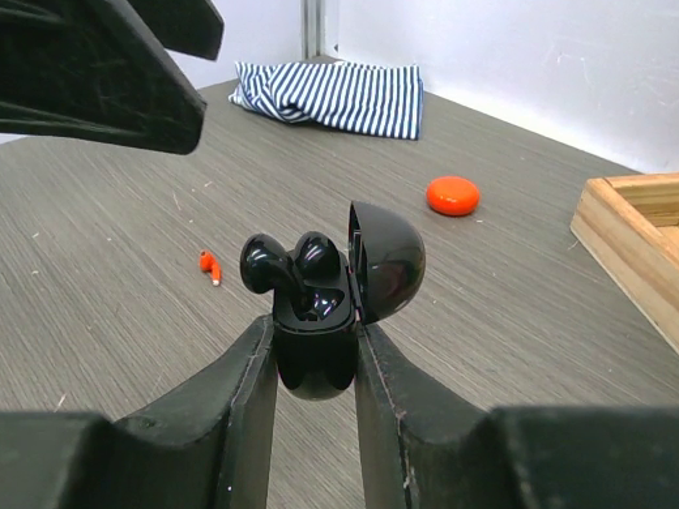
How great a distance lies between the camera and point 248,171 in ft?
1.79

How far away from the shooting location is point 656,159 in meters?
0.57

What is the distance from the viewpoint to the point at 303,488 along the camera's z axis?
274mm

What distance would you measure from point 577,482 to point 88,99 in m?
0.11

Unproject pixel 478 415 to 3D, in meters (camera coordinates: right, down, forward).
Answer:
(0.021, 0.025, 0.078)

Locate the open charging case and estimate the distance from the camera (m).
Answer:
(312, 337), 0.116 m

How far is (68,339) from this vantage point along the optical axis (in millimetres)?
353

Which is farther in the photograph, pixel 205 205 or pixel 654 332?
pixel 205 205

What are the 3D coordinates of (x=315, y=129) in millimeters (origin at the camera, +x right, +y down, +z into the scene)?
(-30, -152, 630)

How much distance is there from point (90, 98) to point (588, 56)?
0.61 metres

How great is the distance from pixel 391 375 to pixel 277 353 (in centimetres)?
3.6

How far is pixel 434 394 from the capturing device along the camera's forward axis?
0.291ft

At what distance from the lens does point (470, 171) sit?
1.822 feet

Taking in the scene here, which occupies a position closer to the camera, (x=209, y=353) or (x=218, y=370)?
(x=218, y=370)

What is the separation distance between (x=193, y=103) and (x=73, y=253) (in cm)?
37.3

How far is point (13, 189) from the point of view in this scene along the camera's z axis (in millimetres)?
510

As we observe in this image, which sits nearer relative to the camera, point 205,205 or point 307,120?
point 205,205

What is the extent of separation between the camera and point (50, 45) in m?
0.10
